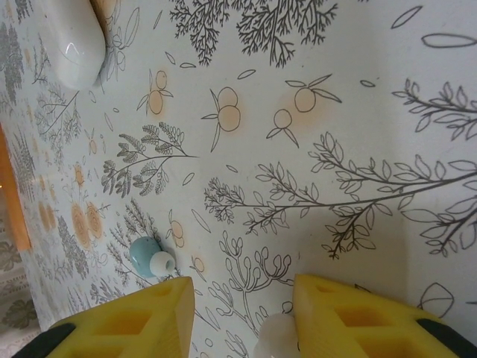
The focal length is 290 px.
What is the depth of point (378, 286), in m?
0.07
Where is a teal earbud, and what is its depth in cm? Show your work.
Pixel: (153, 258)
Opposite edges: (137, 272), (161, 248)
Span in the image = √((161 - 137)² + (272 - 248)²) = 34 px
Real span ≈ 1.7 cm
Depth = focal length × real span / span in the image = 290 × 1.7 / 34 = 14.5 cm
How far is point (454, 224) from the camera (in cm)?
6.1
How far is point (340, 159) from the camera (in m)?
0.08
